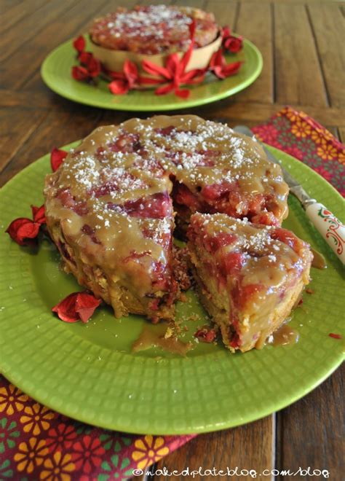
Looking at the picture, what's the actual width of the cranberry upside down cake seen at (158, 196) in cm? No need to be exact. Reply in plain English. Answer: Something like 19cm.
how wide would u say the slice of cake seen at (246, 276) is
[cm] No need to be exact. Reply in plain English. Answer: Close to 8cm.
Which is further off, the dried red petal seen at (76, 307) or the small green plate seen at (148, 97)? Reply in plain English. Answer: Probably the small green plate.
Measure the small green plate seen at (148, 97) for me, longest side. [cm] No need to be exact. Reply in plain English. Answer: Somewhere around 23cm.
